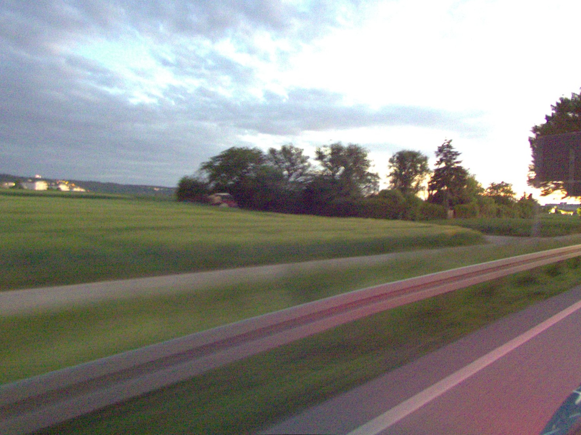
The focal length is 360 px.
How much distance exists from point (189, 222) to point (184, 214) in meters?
8.01

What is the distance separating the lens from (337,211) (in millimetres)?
48572

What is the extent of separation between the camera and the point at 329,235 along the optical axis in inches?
769

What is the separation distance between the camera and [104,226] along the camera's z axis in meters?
17.3

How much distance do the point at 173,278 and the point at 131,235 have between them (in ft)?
16.2

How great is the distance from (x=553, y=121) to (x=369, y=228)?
19.3m

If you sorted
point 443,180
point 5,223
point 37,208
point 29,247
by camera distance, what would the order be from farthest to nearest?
point 443,180 → point 37,208 → point 5,223 → point 29,247

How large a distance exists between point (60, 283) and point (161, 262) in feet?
9.91

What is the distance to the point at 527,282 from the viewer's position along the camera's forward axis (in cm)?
791

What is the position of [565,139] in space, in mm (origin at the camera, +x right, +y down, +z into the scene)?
(12061, -3295, 15620)

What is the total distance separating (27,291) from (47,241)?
403 cm

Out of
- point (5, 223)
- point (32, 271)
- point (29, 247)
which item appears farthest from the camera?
point (5, 223)

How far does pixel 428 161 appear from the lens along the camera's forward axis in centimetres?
7919

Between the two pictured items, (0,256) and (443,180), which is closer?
(0,256)

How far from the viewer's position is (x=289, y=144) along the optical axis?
5612cm

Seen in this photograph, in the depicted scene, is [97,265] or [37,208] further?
[37,208]

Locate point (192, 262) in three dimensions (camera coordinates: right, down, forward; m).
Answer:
(-3.34, 1.49, 12.41)

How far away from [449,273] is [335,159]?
41.9 m

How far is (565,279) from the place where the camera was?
822cm

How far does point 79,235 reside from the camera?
14.8 meters

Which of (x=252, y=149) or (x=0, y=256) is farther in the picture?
(x=252, y=149)

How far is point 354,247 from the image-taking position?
17.9 m

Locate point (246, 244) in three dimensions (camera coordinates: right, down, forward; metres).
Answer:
(-1.78, 1.05, 14.63)
